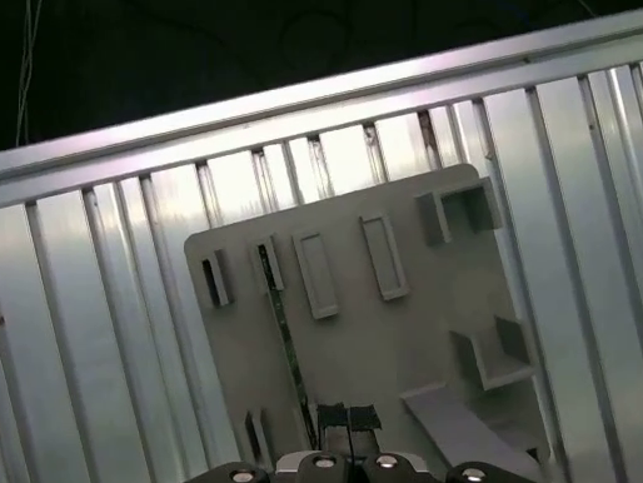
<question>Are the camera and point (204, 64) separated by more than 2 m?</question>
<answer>No.</answer>
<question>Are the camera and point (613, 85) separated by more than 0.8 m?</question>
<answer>No.</answer>
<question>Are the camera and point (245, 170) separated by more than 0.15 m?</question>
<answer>Yes.</answer>
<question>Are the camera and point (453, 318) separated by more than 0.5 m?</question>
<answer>No.</answer>
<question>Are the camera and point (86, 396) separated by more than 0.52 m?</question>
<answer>No.</answer>
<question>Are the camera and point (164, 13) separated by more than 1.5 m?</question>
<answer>No.</answer>
